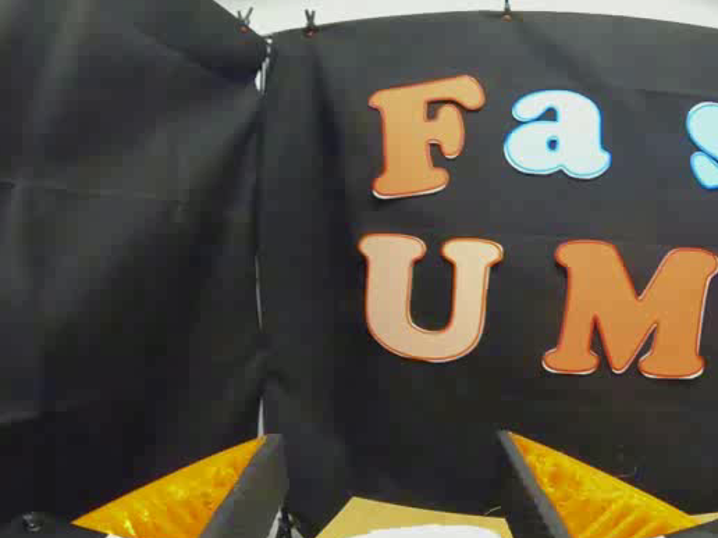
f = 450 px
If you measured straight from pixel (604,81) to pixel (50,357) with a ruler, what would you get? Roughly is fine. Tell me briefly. Best guess: 128 centimetres.
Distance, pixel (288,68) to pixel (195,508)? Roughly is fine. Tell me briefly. About 129 centimetres, straight-line.
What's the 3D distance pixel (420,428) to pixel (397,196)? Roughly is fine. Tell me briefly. Estimated: 60 centimetres.
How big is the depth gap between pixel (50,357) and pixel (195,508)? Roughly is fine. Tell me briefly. Around 49 centimetres deeper.
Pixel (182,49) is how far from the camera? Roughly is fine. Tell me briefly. Around 84 centimetres.
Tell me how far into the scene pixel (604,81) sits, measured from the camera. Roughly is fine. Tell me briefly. Approximately 84 centimetres.
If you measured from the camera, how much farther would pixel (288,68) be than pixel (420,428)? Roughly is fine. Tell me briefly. 21 centimetres, approximately.
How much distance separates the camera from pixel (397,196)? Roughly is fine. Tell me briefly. Approximately 100 centimetres.
